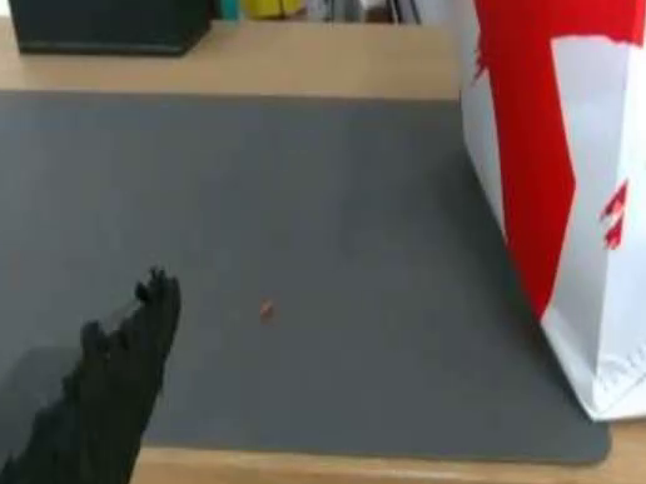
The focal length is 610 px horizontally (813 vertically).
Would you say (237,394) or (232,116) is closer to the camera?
(237,394)

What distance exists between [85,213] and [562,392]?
36.4 centimetres

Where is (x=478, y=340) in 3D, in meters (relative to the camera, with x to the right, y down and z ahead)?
(0.094, 0.045, 0.357)

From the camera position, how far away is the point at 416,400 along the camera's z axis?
32.6 centimetres

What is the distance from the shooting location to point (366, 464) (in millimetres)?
297

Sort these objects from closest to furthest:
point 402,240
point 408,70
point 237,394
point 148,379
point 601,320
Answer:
point 148,379 → point 601,320 → point 237,394 → point 402,240 → point 408,70

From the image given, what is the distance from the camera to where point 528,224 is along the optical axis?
0.317m

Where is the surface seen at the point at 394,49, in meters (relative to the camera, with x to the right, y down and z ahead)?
(0.090, -0.179, 0.762)

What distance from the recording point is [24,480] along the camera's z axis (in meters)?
0.081

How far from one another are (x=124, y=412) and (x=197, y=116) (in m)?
0.532

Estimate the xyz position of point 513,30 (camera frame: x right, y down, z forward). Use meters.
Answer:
(0.094, -0.078, 0.296)

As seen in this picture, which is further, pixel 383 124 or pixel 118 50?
pixel 118 50

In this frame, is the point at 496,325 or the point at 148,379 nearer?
the point at 148,379

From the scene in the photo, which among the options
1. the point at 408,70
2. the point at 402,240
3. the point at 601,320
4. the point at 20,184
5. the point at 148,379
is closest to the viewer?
the point at 148,379

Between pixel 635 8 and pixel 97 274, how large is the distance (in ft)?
1.146

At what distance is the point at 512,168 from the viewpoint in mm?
324

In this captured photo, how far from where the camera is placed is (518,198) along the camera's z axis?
322 mm

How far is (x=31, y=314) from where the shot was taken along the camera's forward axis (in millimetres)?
400

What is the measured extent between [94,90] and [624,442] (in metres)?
0.590

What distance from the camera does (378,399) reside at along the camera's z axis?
1.076 ft

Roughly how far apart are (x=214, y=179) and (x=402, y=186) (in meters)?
0.157

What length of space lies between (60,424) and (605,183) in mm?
232

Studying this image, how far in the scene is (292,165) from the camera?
535mm
